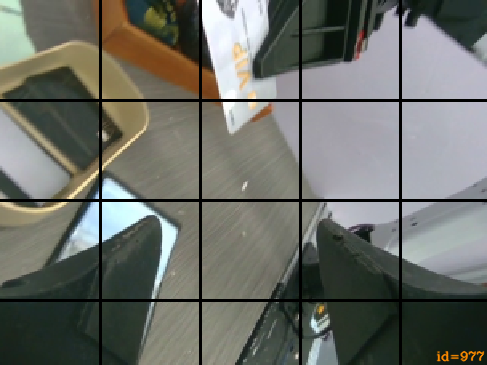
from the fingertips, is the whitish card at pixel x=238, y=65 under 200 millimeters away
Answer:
Yes
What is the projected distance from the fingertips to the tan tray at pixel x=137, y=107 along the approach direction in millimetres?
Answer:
201 millimeters
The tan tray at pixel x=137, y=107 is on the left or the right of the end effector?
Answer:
Left
